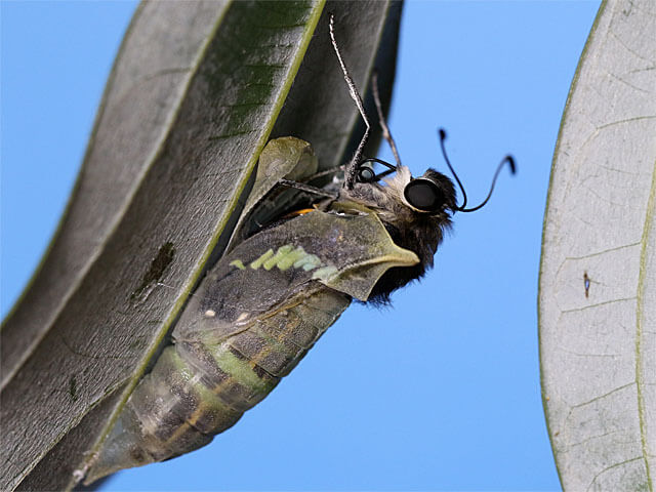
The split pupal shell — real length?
It measures roughly 0.028 m.

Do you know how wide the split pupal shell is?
Best guess: 0.009 m.

